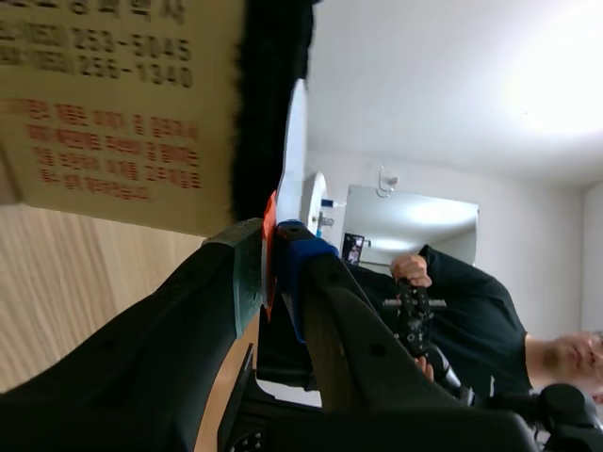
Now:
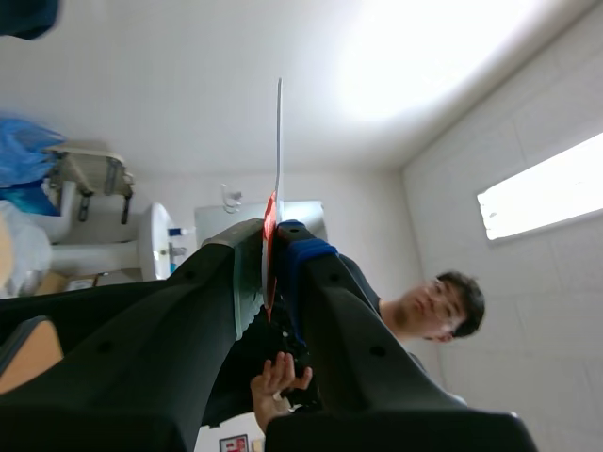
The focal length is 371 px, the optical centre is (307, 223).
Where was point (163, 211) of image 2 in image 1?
[322, 181]
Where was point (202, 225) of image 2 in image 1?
[352, 202]
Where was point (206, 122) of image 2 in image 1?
[386, 105]
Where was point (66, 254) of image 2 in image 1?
hidden
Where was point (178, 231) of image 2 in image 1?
[330, 203]
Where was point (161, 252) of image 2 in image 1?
[312, 219]
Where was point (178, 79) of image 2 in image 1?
[375, 59]
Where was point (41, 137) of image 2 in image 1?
hidden
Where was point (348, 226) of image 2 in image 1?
[501, 238]
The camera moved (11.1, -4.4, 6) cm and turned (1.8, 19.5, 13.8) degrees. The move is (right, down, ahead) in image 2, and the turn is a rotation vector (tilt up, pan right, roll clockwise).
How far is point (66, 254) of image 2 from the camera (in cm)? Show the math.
Same point in image 1: hidden, so can't triangulate
Estimated depth: about 198.0 cm
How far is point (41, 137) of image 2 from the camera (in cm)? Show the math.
Same point in image 1: hidden, so can't triangulate
Estimated depth: about 161.0 cm
